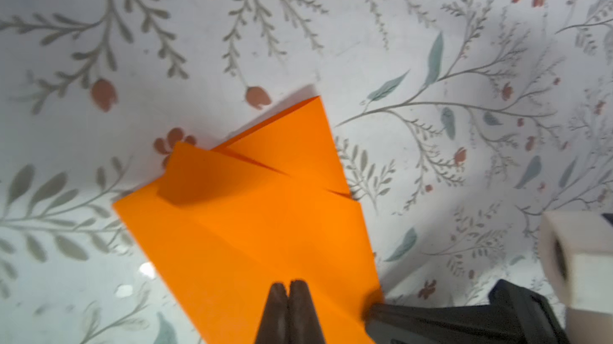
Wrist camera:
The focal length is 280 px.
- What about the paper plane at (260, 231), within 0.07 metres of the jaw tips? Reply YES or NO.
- YES
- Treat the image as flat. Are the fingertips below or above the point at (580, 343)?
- above
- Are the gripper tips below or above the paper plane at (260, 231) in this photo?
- below
